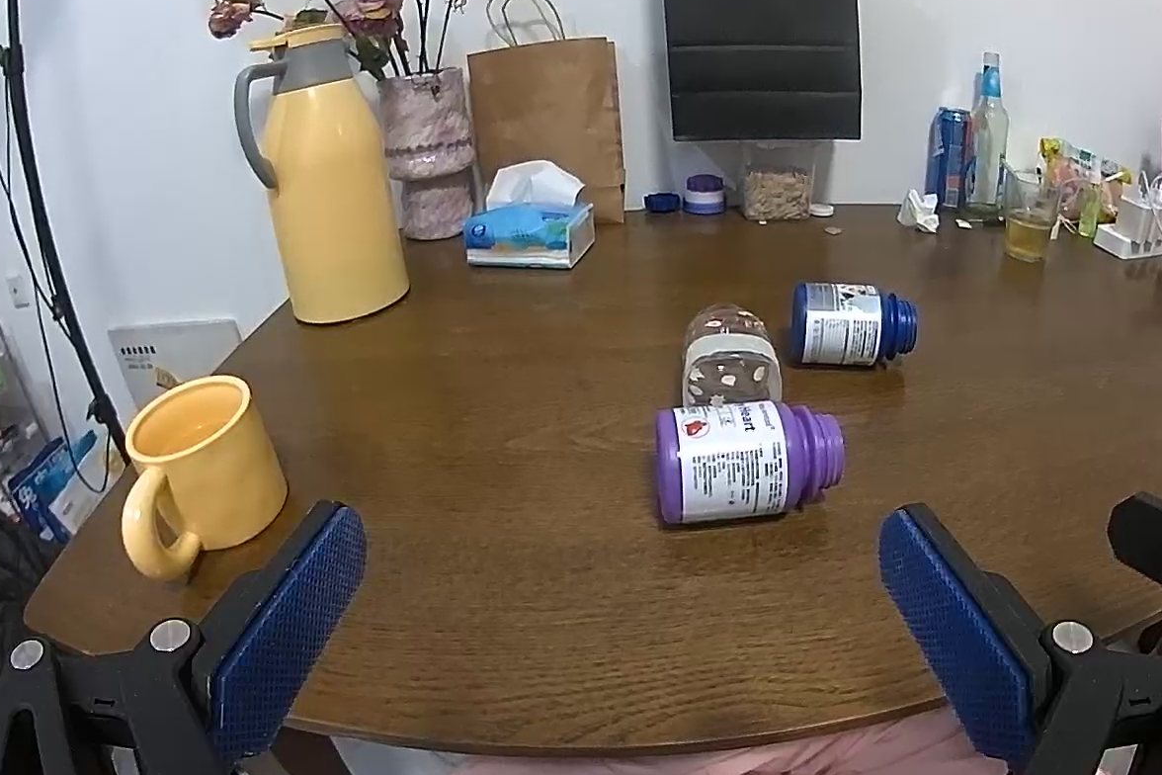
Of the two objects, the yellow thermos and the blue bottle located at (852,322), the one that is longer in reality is the yellow thermos.
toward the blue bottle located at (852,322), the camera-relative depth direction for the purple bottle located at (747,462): farther
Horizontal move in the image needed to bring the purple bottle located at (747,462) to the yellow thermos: left.
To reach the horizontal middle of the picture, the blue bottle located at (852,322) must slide left.
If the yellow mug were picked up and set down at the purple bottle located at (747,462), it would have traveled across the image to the right.
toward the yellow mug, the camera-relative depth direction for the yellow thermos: closer
